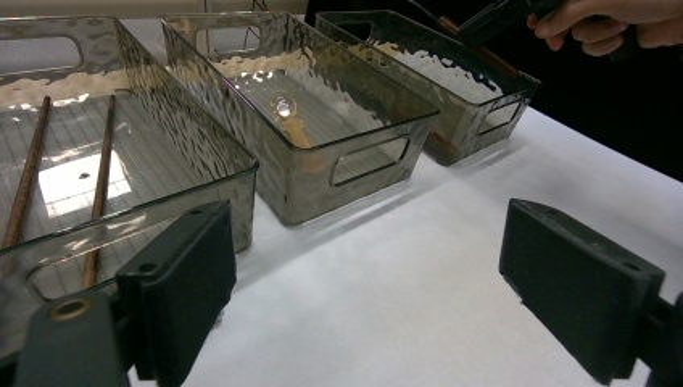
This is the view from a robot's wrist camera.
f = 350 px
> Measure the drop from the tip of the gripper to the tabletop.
The drop is 13.0 cm.
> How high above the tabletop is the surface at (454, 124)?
Its height is 4.9 cm.
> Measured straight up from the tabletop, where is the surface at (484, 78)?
It's 5.0 cm up.
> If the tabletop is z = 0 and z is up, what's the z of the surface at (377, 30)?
Its height is 4.3 cm.
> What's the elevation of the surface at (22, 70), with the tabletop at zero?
It's 2.9 cm up.
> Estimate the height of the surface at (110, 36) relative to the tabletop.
Its height is 6.1 cm.
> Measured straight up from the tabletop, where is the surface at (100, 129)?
Its height is 0.0 cm.
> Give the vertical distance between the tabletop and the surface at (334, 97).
Its height is 2.0 cm.
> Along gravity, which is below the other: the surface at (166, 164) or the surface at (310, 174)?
It's the surface at (166, 164).
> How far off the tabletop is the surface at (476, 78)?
Its height is 4.5 cm.
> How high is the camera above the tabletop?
It's 20.8 cm up.
